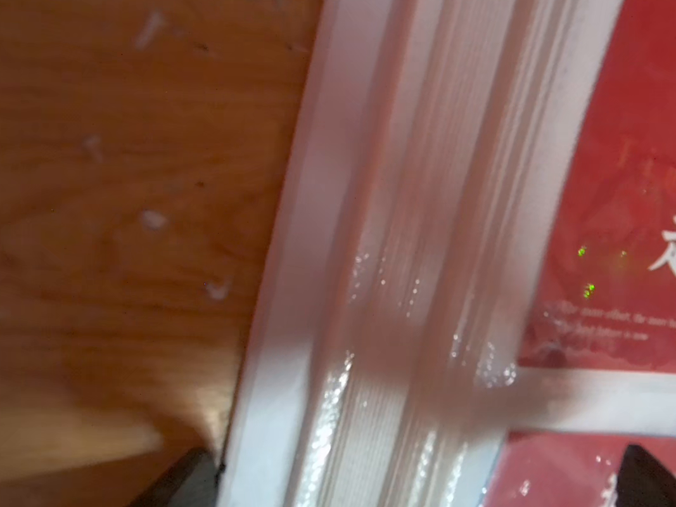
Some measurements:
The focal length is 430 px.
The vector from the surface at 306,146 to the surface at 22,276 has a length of 5.3 centimetres.
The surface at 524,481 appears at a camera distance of 11.8 centimetres.
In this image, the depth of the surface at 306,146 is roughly 8.6 centimetres.
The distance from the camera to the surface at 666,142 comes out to 8.6 centimetres.
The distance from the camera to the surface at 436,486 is 11.0 centimetres.
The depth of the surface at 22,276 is 8.3 centimetres.
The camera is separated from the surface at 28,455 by 9.2 centimetres.
